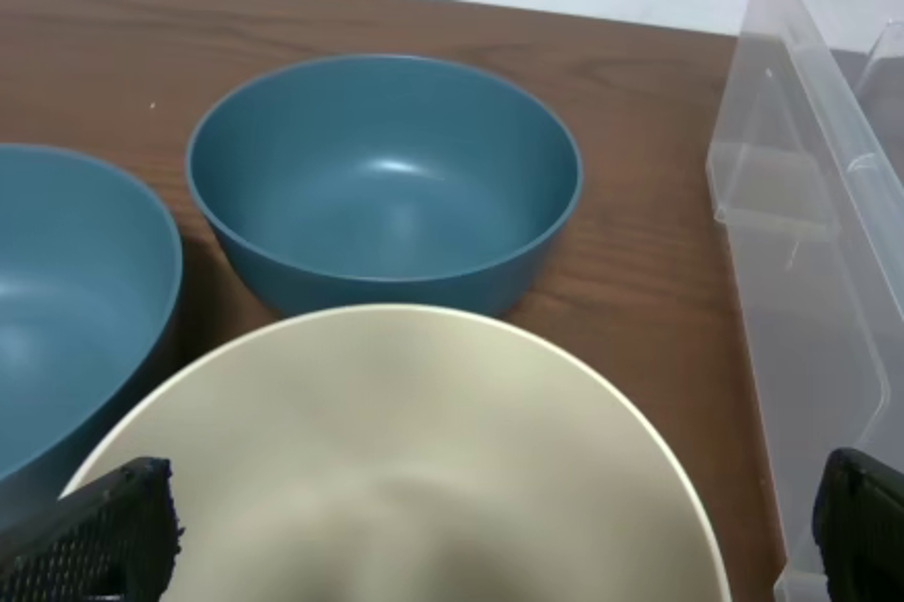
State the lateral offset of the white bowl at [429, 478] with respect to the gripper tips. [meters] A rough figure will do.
left 0.02 meters
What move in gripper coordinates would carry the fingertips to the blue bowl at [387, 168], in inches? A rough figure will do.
left 2 inches, down 2 inches, forward 12 inches
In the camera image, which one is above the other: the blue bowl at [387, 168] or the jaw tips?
the blue bowl at [387, 168]
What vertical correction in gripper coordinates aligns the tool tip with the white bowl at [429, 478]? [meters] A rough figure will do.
down 0.10 meters
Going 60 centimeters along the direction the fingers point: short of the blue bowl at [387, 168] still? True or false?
false
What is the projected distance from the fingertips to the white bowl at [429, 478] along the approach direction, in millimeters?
roughly 100 millimeters
